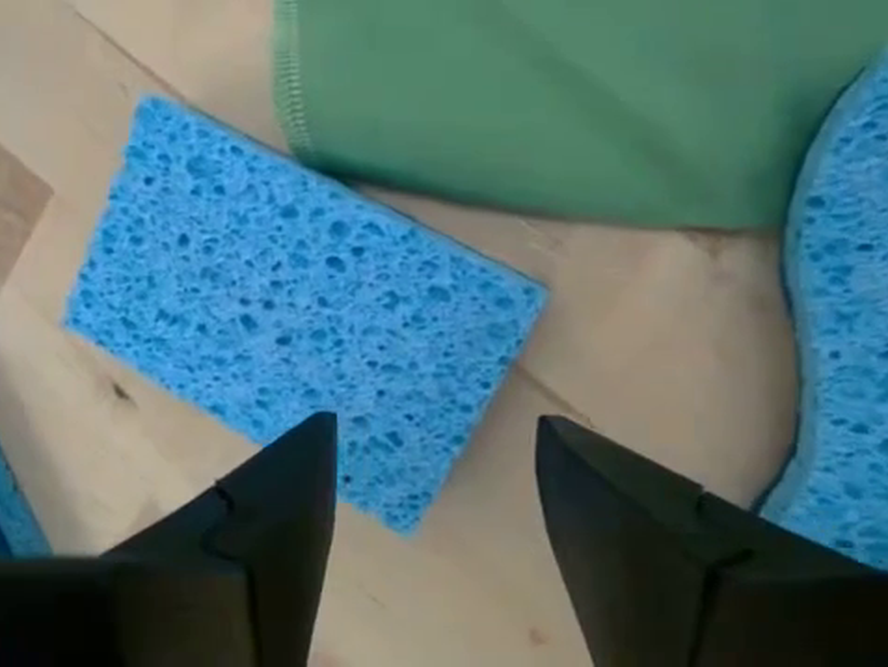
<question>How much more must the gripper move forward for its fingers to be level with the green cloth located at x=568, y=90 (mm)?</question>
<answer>44 mm</answer>
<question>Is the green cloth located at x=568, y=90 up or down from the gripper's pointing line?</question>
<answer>up</answer>
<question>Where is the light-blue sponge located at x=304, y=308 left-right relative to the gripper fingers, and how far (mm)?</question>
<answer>left by 28 mm</answer>
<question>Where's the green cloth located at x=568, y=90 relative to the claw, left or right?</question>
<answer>right</answer>
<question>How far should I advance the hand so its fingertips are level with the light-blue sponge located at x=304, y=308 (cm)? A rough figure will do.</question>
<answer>3 cm</answer>
